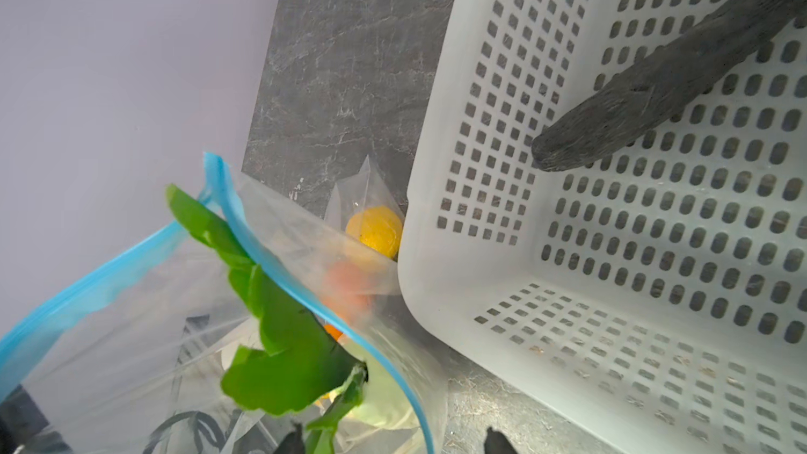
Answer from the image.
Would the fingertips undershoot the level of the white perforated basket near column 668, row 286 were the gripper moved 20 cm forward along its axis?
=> no
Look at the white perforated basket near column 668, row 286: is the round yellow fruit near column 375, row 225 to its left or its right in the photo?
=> left
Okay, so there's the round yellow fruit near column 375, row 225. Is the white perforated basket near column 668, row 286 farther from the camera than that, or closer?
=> closer
